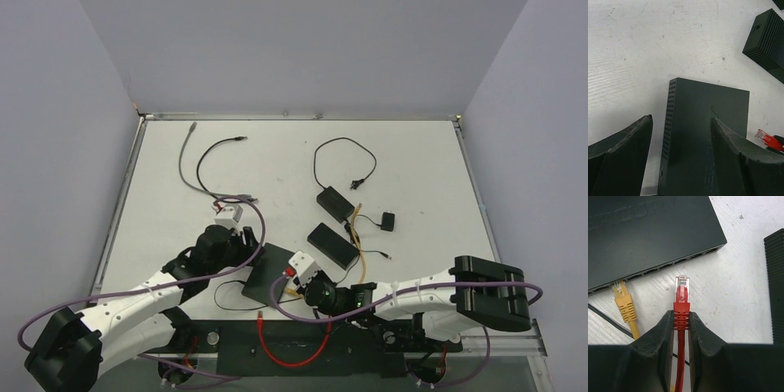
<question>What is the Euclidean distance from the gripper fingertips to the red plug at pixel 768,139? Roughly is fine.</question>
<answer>14 cm</answer>
